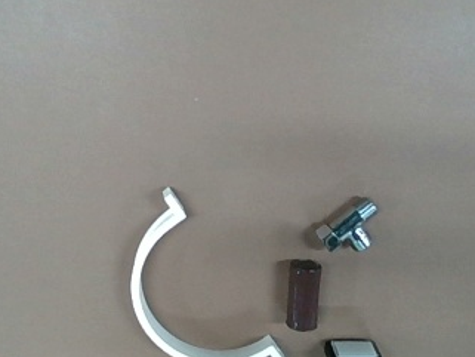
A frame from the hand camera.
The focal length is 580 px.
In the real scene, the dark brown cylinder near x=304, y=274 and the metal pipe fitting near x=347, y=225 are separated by 2.3 inches, point to point.
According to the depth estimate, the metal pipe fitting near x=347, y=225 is 20.7 inches from the camera.
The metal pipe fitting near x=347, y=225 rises 0.7 inches from the table.
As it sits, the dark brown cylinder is 0.8 inches tall.
